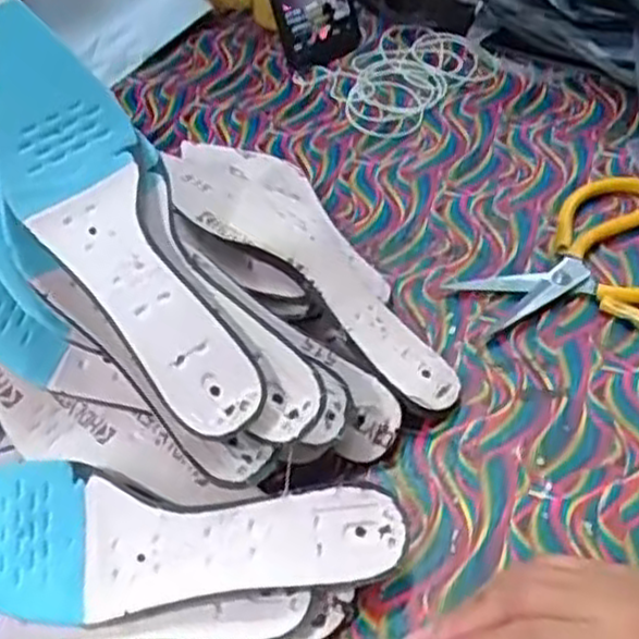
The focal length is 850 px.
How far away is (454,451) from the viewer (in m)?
0.472

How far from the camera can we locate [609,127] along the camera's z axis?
0.662m

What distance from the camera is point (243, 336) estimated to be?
42.2 cm

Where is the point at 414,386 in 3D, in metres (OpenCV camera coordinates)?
(0.053, 0.038, 0.476)

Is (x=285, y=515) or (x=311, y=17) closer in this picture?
(x=285, y=515)

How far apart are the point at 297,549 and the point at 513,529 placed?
4.51 inches

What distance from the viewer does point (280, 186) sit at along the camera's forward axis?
60.6 centimetres

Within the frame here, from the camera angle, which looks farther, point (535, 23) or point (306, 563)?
point (535, 23)

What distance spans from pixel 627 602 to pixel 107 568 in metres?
0.233

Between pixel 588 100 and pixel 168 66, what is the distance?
1.229 feet

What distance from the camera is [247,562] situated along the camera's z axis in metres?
0.397

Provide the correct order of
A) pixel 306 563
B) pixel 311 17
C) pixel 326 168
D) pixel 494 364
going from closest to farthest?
1. pixel 306 563
2. pixel 494 364
3. pixel 326 168
4. pixel 311 17

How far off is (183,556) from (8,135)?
224 mm

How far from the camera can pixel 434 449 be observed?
0.474 meters

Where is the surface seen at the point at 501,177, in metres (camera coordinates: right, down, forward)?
(0.137, -0.106, 0.628)

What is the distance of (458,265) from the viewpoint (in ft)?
1.871

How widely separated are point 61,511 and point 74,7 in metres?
0.553

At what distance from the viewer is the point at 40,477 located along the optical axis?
1.349ft

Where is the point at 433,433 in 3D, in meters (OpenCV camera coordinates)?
(0.065, 0.065, 0.482)

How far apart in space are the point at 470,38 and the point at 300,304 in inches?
14.86

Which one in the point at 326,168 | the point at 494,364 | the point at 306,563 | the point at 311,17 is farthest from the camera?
the point at 311,17

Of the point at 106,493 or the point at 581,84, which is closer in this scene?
the point at 106,493

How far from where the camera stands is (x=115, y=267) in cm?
42.0
